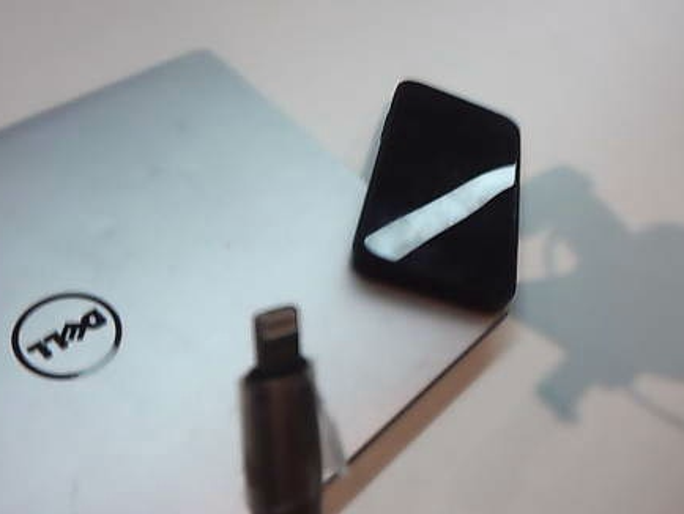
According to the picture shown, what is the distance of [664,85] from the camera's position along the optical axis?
507 millimetres

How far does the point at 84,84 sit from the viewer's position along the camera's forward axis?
404mm

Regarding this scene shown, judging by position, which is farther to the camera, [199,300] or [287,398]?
[199,300]

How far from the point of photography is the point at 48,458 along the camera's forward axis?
10.20 inches

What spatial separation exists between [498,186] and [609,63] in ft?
0.623

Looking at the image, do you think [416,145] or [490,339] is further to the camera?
[416,145]

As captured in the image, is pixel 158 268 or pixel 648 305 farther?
pixel 648 305

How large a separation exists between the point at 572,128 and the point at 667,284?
0.124 m

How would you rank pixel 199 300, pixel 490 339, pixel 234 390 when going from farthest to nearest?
pixel 490 339 → pixel 199 300 → pixel 234 390

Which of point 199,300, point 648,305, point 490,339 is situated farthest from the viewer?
point 648,305

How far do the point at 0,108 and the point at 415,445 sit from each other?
272 mm

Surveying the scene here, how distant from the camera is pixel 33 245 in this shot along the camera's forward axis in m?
0.312

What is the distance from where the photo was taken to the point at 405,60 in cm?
47.0

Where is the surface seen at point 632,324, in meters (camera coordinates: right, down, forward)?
(0.152, 0.035, 0.368)

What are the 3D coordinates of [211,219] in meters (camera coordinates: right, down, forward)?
(-0.061, -0.017, 0.338)

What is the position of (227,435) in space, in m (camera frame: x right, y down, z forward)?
(-0.044, 0.069, 0.276)

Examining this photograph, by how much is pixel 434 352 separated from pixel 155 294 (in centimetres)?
12.4

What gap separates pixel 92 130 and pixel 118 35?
0.102 m

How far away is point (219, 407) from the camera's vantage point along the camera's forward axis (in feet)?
0.926

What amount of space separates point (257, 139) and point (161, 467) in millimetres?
180

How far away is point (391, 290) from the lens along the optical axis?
0.333m

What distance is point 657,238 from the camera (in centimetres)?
41.2

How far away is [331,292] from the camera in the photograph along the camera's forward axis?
0.326 metres
